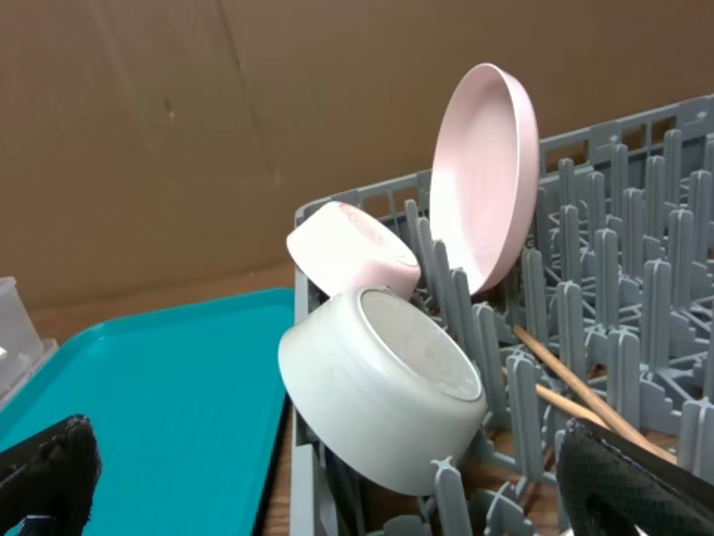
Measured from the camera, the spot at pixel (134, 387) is forty-six centimetres away.
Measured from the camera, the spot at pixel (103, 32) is fifty-three centimetres away.
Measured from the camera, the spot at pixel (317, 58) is fifty-three centimetres away.
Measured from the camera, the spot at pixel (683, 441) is twenty-two centimetres away.
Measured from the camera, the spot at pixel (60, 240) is sixty-six centimetres away.
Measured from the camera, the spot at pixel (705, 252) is forty-three centimetres away.
